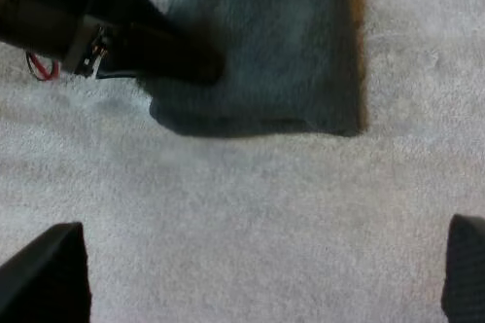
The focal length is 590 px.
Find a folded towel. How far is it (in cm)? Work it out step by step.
Position in the image: (282, 3)
Opposite edges: (167, 8), (350, 8)
Span in the image = 350 - 167 = 183 px
True span ≈ 11.3 cm
Depth = focal length * true span / span in the image = 590 * 11.3 / 183 = 36.4 cm
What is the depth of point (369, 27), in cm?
33.5
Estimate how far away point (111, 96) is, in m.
0.40
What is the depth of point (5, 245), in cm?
40.3
